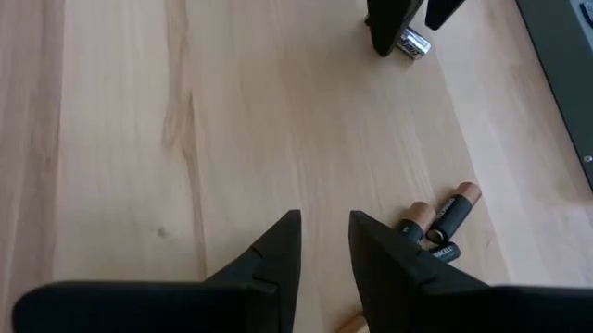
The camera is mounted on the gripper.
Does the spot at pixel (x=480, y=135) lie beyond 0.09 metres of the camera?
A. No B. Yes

B

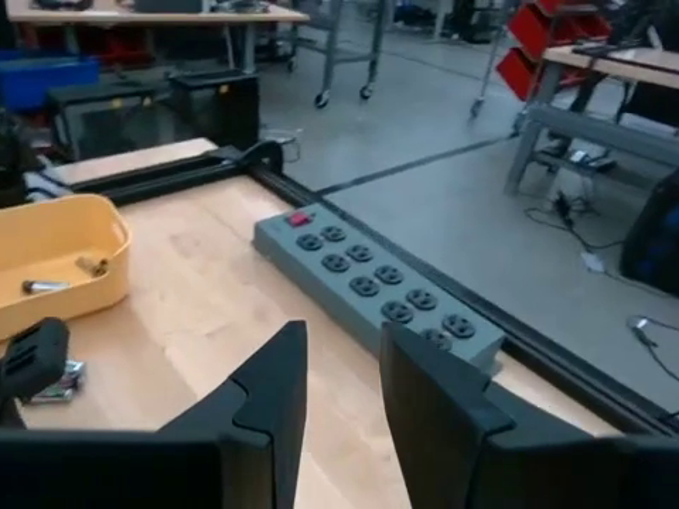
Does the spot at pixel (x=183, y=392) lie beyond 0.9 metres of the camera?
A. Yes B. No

B

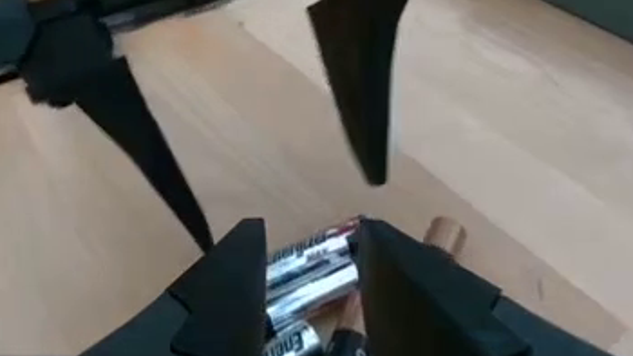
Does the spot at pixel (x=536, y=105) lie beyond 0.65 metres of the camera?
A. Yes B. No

B

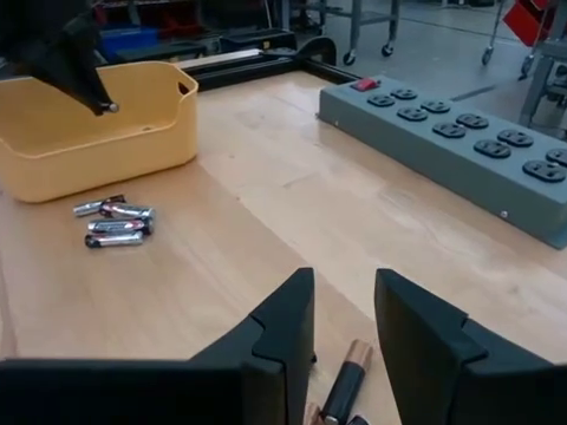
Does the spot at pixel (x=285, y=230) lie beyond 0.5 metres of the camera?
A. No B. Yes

A

